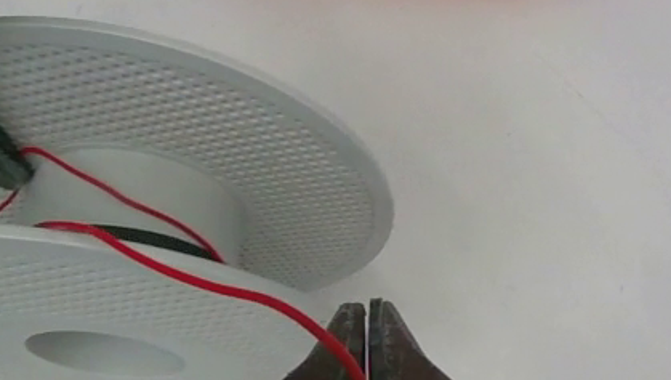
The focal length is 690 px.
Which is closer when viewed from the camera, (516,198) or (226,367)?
(226,367)

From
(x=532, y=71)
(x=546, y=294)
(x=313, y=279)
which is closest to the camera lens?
(x=313, y=279)

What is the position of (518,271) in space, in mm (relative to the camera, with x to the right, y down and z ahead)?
(105, 47, 392)

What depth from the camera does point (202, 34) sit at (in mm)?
483

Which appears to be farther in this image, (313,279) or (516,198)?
(516,198)

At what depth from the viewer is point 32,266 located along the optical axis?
6.92 inches

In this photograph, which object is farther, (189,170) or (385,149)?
(385,149)

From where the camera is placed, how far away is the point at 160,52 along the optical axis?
0.646 ft

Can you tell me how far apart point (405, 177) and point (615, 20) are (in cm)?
19.4

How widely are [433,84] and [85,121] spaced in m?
0.276

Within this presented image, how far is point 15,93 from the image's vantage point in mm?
216

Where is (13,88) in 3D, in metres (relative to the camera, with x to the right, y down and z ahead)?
(-0.098, -0.031, 0.214)

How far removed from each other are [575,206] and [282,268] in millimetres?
202

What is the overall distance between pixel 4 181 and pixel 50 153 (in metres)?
0.021

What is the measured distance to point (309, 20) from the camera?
485mm

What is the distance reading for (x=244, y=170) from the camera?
24.2 cm

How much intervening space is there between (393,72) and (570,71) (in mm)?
119

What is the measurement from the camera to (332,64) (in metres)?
0.466

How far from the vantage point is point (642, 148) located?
42.6 centimetres

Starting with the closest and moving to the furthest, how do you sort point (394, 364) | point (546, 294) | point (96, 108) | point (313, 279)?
1. point (394, 364)
2. point (96, 108)
3. point (313, 279)
4. point (546, 294)

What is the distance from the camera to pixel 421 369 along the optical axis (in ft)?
0.324

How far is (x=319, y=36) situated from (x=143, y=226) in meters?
0.278

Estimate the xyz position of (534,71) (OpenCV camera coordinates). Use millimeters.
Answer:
(132, -80, 457)
